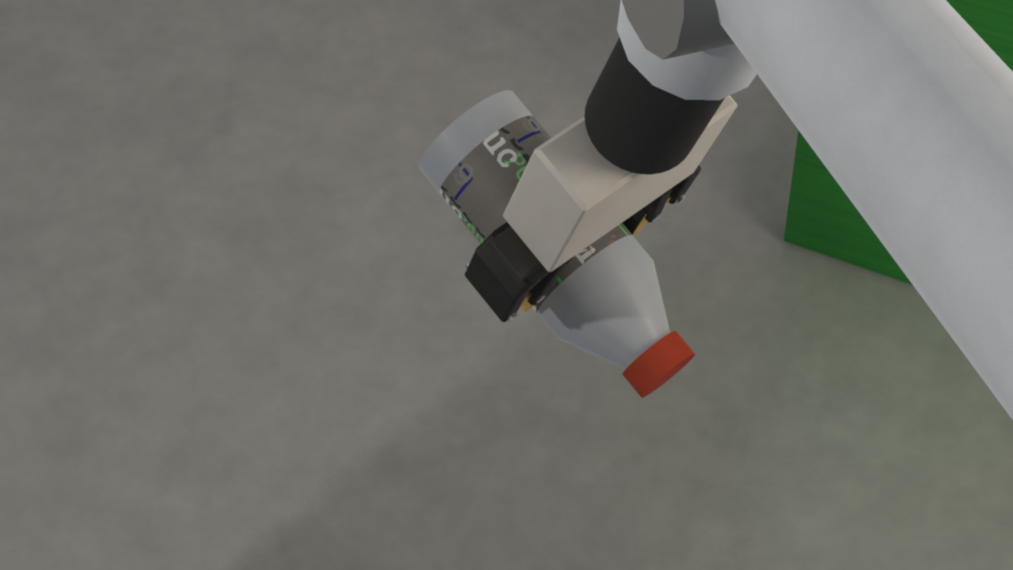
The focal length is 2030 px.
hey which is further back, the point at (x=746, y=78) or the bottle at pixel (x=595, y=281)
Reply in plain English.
In this photo, of the point at (x=746, y=78) and the bottle at pixel (x=595, y=281), the more distant one is the bottle at pixel (x=595, y=281).
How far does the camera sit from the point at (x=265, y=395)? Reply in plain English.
The point at (x=265, y=395) lies at roughly 216 cm from the camera.
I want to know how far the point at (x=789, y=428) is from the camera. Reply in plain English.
The depth of the point at (x=789, y=428) is 213 cm.
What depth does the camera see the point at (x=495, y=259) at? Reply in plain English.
Relative to the camera, the point at (x=495, y=259) sits at a depth of 83 cm.
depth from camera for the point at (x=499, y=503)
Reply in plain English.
The point at (x=499, y=503) sits 206 cm from the camera.
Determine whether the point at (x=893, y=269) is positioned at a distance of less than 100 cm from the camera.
no
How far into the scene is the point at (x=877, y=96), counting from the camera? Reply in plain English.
The camera sees the point at (x=877, y=96) at a depth of 53 cm.
